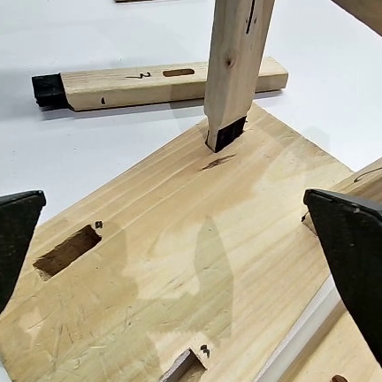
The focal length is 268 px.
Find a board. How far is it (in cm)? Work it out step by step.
Pixel: (230, 239)
Edges: (77, 203), (279, 343)
Apparent size = √((279 − 77)² + (343 − 203)²) = 246 px
Real size ≈ 14.4 cm
Distance = focal length × real size / apparent size = 268 × 14.4 / 246 = 15.7 cm
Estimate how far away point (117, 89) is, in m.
0.255
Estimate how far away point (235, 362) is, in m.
0.131
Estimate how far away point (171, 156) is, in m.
0.206
